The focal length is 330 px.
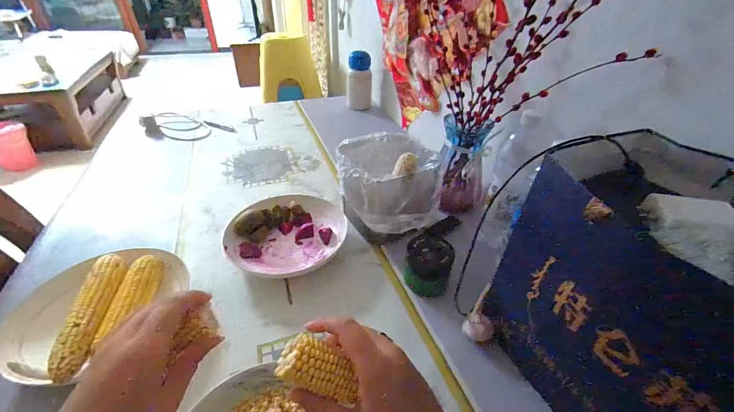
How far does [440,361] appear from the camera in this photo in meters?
0.418

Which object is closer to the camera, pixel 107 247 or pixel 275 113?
pixel 107 247

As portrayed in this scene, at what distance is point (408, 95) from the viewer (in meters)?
0.942

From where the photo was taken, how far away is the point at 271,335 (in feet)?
1.452

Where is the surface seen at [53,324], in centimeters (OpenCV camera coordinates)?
(-41.5, 15.7, 43.1)

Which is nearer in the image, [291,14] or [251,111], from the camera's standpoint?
[251,111]

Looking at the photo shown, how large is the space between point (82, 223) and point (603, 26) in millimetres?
898

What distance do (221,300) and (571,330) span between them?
44.3 centimetres

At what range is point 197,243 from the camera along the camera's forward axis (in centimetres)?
58.5

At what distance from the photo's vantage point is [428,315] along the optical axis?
0.470 metres

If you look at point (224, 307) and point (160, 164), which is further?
point (160, 164)

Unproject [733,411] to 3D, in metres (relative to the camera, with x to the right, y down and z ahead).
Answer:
(0.225, 0.126, 0.200)

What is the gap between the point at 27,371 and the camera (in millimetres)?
372

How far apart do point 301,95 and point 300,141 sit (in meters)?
0.749

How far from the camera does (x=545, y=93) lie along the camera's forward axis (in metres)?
0.467

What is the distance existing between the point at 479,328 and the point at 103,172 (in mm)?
853

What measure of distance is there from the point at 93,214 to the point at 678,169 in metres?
0.908

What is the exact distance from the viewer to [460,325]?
1.453ft

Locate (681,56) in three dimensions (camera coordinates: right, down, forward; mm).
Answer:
(332, -158, 344)

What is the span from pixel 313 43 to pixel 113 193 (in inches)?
58.27

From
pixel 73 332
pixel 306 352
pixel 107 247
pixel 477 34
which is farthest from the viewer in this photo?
pixel 477 34

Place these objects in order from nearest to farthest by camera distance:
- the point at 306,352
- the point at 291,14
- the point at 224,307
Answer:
1. the point at 306,352
2. the point at 224,307
3. the point at 291,14

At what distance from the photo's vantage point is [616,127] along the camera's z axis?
1.425 ft
